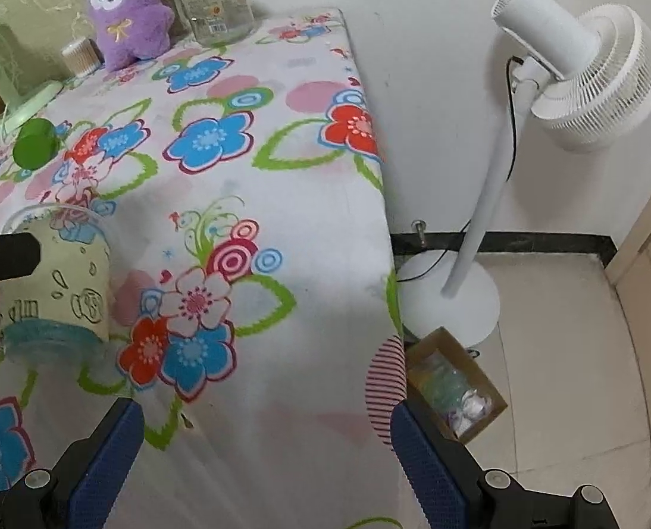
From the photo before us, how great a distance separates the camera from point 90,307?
15.1cm

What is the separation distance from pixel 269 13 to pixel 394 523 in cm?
67.3

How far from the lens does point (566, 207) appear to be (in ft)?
2.936

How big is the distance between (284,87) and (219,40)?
0.204 meters

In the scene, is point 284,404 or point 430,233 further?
point 430,233

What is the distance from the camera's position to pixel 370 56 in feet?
1.946

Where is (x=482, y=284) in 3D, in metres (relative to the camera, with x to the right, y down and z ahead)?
(0.450, 0.045, 0.980)

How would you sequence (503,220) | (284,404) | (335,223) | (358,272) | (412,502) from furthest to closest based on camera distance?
(503,220), (335,223), (358,272), (284,404), (412,502)

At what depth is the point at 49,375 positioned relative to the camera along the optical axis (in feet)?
0.544

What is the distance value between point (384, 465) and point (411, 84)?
67.8 cm

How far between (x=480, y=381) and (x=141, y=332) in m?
0.735

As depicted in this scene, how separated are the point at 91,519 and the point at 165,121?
0.344m

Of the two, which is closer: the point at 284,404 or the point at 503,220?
the point at 284,404

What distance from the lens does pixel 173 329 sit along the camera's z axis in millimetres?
177

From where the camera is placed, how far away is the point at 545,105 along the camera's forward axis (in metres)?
0.460

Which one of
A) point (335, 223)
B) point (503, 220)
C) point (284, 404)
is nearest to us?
point (284, 404)

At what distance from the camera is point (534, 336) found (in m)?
0.899

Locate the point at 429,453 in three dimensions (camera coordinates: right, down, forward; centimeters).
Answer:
(2.9, 4.8, 8.5)

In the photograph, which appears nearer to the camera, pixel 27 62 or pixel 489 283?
pixel 27 62

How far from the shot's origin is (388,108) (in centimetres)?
68.2

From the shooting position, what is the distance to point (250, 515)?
0.400 feet

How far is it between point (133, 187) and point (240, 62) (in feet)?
0.741

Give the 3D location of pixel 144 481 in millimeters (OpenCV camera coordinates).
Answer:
(-80, 99, 130)
